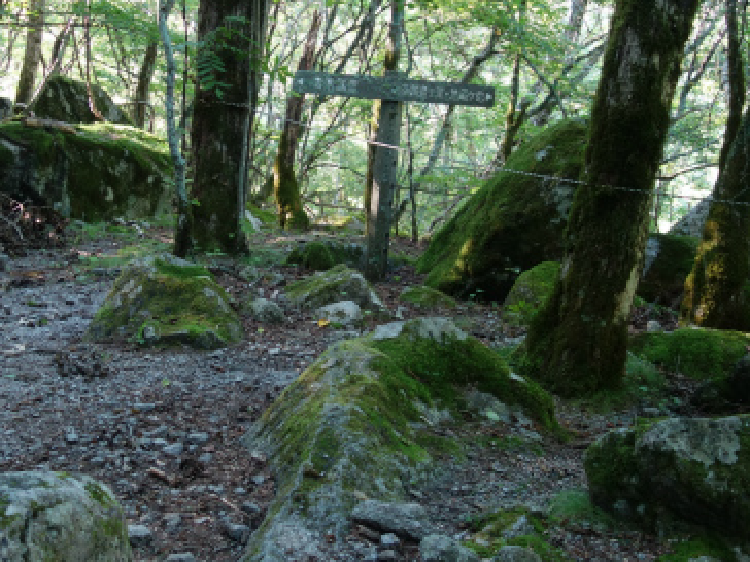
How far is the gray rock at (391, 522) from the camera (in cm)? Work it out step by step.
Edge pixels: (354, 507), (433, 529)
Actual size ≈ 35.6 cm
Size in the image = √((433 − 354)² + (529 − 507)²) = 82 px
Focal length ≈ 750 px
Distance = focal length × actual size ÷ size in the image = 750 × 35.6 ÷ 82 = 325.6 cm
